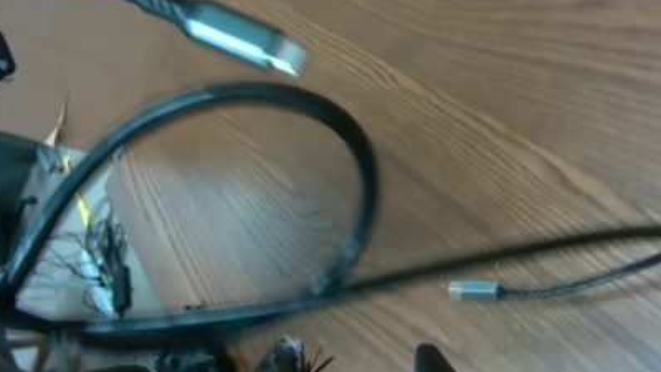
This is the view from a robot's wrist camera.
<question>Which would the camera see as farther away: point (574,222) or point (423,2)?</question>
<answer>point (423,2)</answer>
<question>Range to point (461,276) (inches)? No need to be exact. Digits only.</question>
<answer>17</answer>
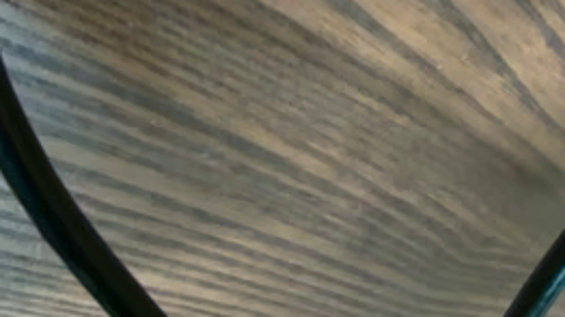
<question>Which would the camera see as farther away: point (190,63) or point (80,255)?</question>
<answer>point (190,63)</answer>
<question>Range to point (490,164) (inches)? No need to be exact. Digits only.</question>
<answer>6</answer>
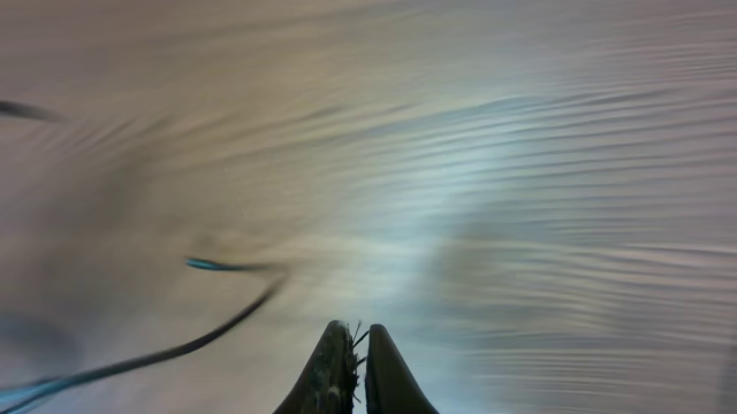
<question>Which would the camera see as farther away: point (253,183) or point (601,319)?</question>
<answer>point (253,183)</answer>
<question>Range to point (294,252) (inches)? No need to be exact. Digits only.</question>
<answer>14</answer>
